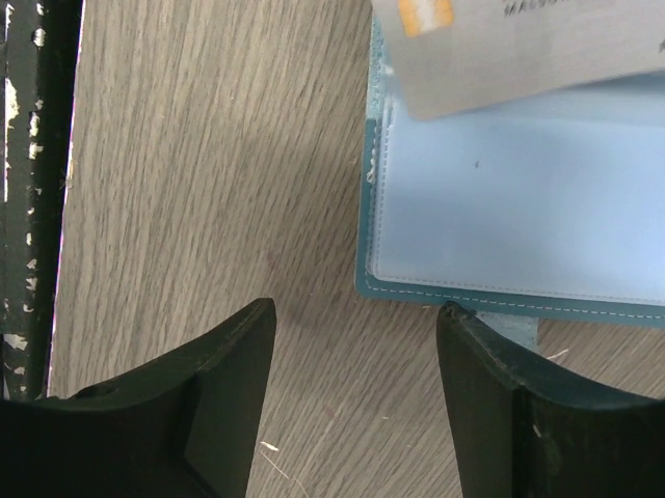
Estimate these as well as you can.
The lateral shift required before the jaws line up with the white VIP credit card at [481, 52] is 3.1 centimetres to the right.
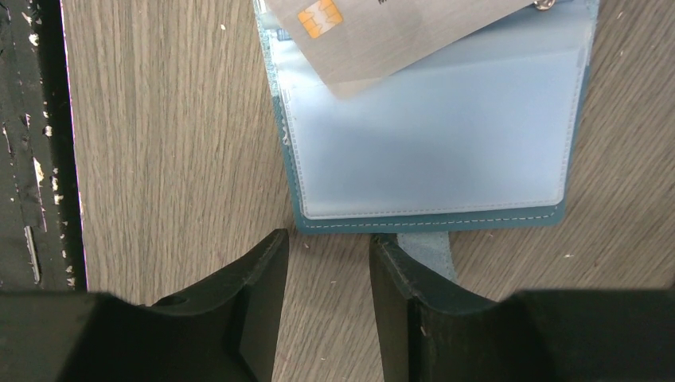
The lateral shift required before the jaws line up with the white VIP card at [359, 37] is 1.1 centimetres to the right.
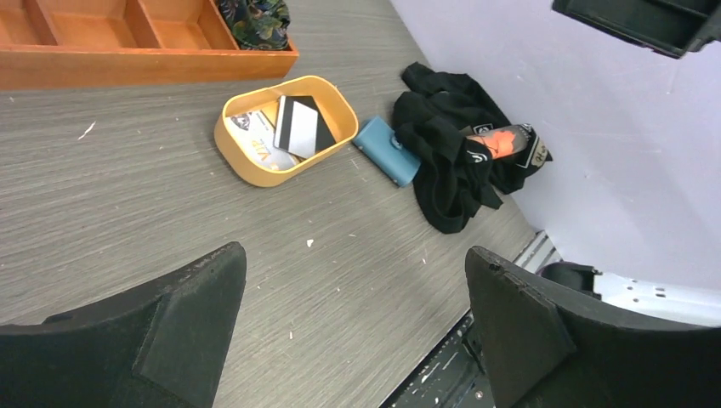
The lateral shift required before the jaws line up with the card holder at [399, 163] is 6.0 centimetres to the right.
